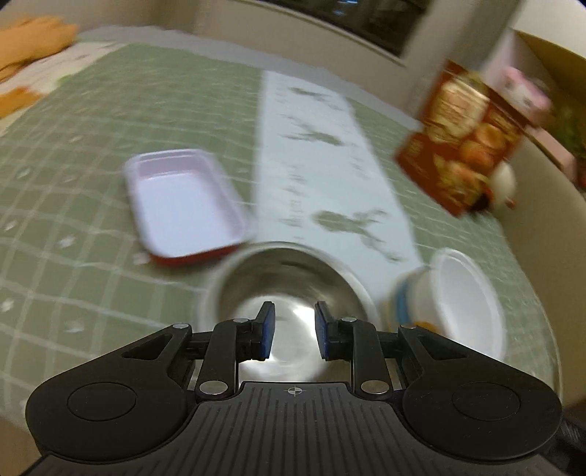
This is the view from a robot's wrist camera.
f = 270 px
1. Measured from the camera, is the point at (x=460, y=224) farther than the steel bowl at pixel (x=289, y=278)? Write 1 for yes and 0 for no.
1
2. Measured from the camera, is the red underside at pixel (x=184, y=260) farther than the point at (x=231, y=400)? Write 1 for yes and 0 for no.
1
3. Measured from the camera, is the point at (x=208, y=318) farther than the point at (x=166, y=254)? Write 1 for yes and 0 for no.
0
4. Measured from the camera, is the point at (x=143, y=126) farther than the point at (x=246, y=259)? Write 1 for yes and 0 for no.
1
